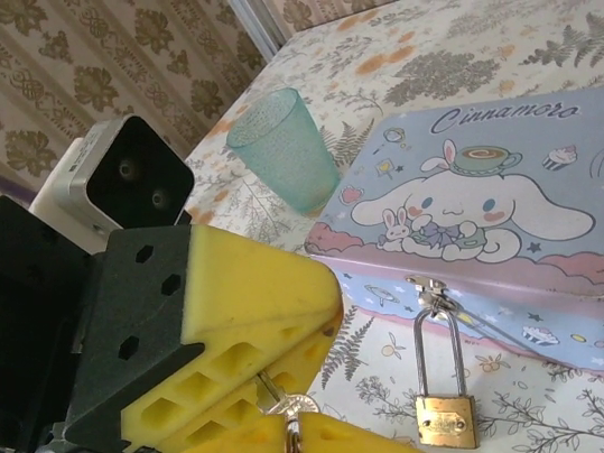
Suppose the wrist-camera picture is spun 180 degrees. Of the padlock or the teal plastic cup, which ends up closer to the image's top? the padlock
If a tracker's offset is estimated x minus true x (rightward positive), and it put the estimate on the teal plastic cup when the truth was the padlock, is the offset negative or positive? negative
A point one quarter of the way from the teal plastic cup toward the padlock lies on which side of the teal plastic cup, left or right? right
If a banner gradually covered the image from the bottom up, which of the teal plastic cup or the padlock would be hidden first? the padlock
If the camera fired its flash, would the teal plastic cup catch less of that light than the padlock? yes
